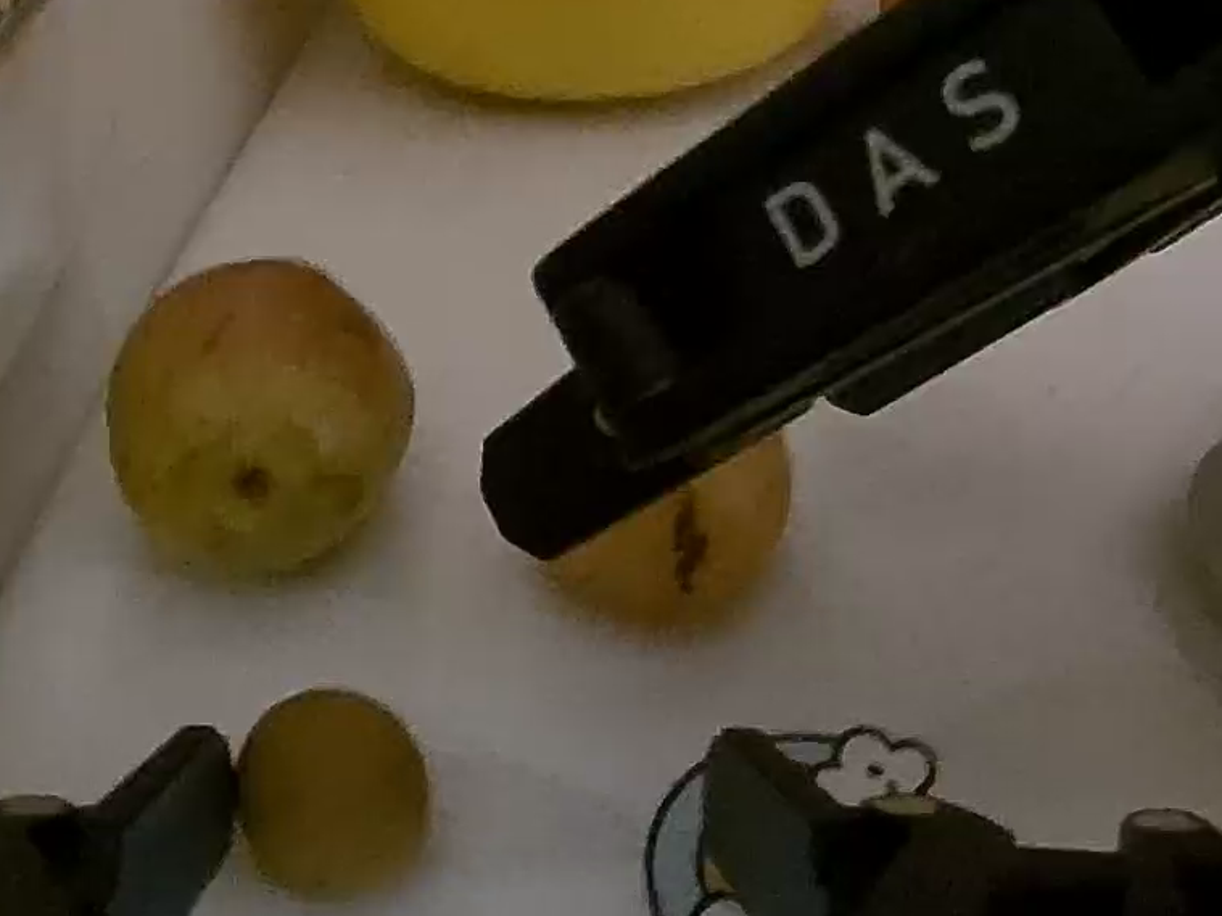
Question: Which direction of camera yaw, left or right, would bring the small fruit @ <256, 395> closer to the middle of the image?
Answer: Left

Question: Suppose the brownish fruit @ <677, 569> was accidentally set down in the small fruit @ <256, 395>'s spot. To return it, should it go left or right in this view?
Answer: Right

Question: To crop the brownish fruit @ <677, 569> out of the photo while keeping the small fruit @ <256, 395>, which edge should you trim from: bottom or top?
Answer: Bottom

